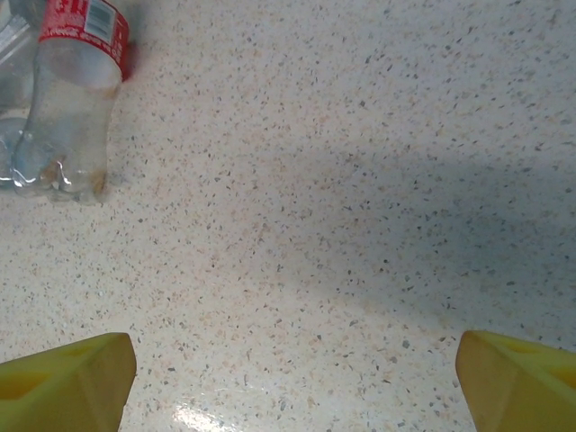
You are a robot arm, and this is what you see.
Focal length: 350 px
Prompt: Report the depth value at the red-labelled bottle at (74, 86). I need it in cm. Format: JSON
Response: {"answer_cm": 26.2}

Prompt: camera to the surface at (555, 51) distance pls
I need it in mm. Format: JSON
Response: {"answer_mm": 187}

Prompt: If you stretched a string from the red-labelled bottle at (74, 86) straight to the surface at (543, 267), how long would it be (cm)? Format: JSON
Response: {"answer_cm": 32.3}

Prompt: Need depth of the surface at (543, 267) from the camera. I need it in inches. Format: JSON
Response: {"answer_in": 6.6}

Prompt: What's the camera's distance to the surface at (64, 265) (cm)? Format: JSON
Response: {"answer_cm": 28.6}

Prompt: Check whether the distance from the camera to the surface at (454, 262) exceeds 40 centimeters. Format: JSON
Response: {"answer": false}

